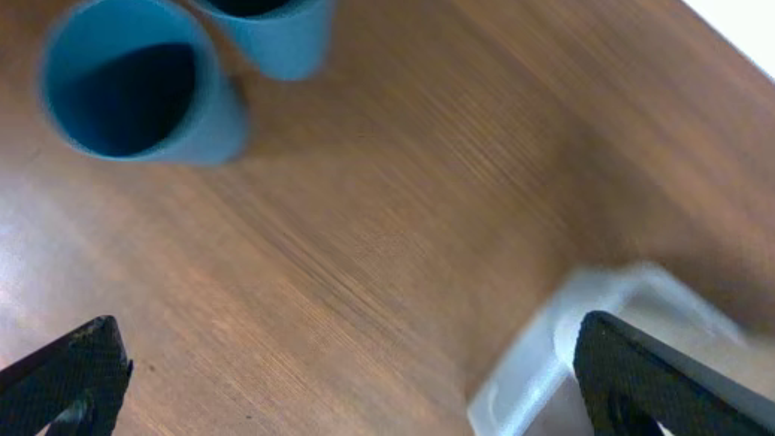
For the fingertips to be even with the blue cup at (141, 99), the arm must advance 277 mm.
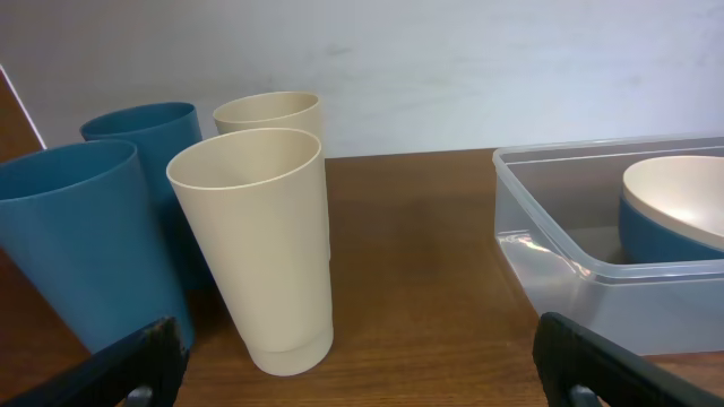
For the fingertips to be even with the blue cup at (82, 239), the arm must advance 109 mm.
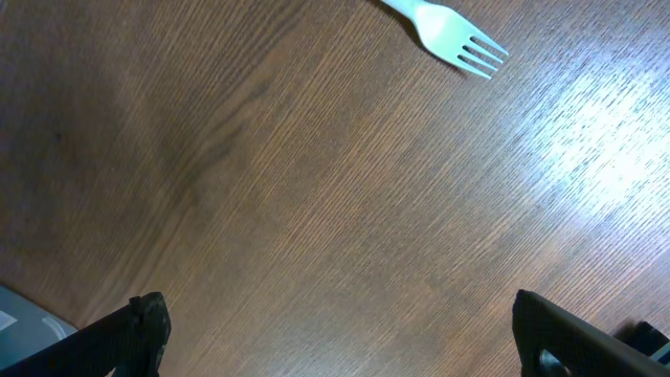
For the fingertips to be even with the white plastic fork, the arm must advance 154 mm.
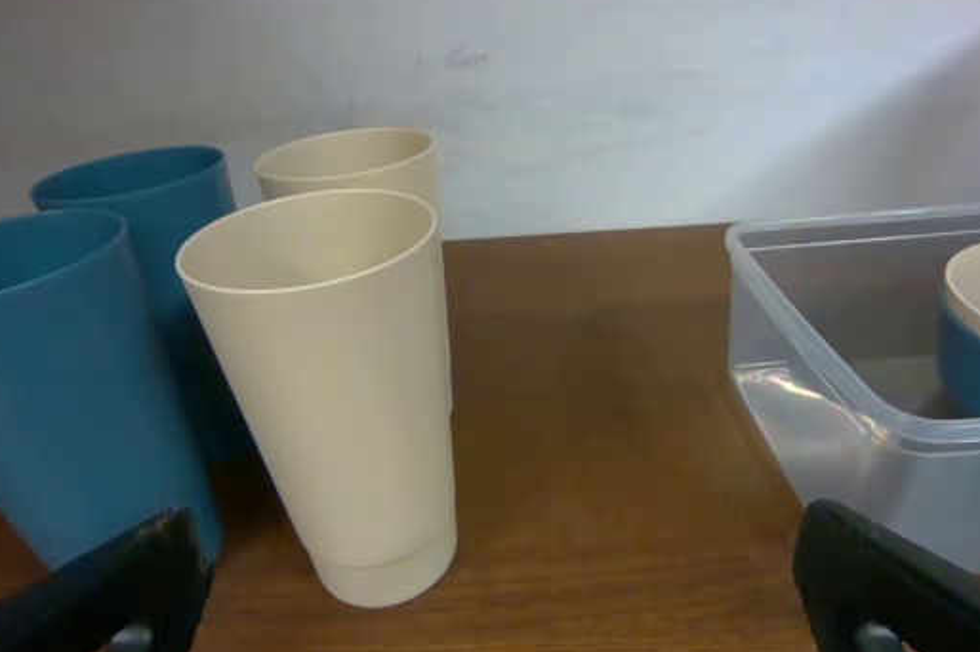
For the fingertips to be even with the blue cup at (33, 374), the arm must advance 109 mm.
